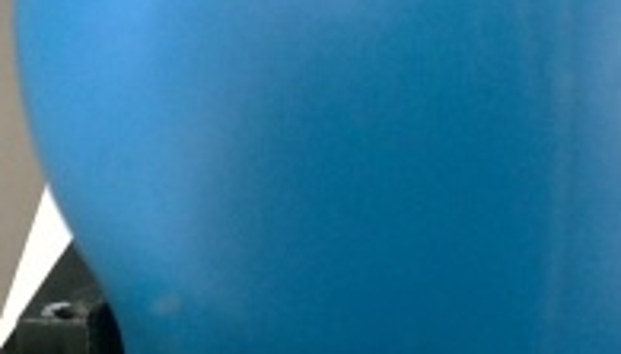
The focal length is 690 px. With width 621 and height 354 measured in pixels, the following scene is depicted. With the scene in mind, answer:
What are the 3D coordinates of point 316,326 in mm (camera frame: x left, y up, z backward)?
(0, -10, -45)

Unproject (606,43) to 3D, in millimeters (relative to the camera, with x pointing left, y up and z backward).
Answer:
(-17, 8, -41)

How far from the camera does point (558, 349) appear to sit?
0.150 feet

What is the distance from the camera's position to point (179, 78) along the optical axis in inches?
1.69

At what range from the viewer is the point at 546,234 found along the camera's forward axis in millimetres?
43

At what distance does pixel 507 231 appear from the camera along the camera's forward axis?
0.142ft

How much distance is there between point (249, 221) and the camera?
0.044 meters

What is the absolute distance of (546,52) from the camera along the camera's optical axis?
0.041m

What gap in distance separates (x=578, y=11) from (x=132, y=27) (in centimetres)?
2.7

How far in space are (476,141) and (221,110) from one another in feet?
0.050

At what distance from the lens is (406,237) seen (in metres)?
0.043

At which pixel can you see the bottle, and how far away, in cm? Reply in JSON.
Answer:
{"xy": [453, 135], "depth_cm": 4.2}

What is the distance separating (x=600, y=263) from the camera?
1.74 inches

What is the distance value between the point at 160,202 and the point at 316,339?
1.4cm
